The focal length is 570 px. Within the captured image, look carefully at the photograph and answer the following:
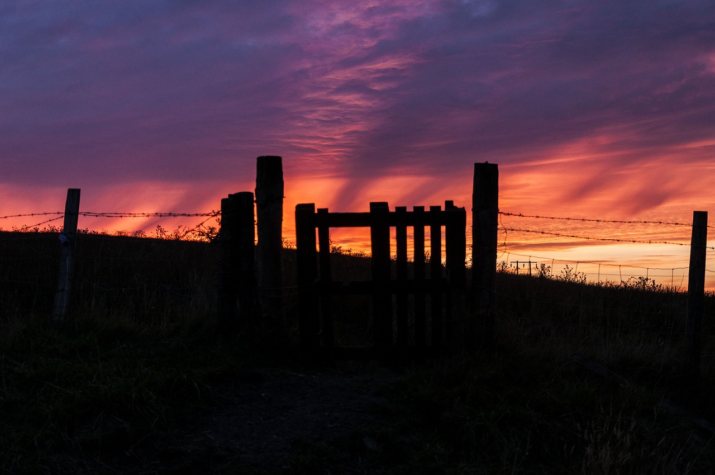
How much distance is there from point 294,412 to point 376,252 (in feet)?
8.49

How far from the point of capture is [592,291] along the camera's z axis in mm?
13156

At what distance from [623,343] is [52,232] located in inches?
559

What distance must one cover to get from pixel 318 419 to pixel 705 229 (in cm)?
644

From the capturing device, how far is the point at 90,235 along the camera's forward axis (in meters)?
15.3

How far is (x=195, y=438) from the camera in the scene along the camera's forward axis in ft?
15.7

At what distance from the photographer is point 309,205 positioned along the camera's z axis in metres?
7.43

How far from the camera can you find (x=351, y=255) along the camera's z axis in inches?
618

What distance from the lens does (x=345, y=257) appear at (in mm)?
14836

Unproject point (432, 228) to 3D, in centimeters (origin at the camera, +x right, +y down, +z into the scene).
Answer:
(97, -12, 743)

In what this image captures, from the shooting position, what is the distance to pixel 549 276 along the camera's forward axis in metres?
14.5

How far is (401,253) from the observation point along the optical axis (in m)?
7.37

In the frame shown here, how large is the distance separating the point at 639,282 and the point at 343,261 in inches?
280

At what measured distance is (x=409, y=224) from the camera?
24.3 feet

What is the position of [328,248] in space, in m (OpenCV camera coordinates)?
(-0.38, 0.14, 7.45)

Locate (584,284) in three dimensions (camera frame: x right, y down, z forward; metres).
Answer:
(5.77, 1.19, 14.52)
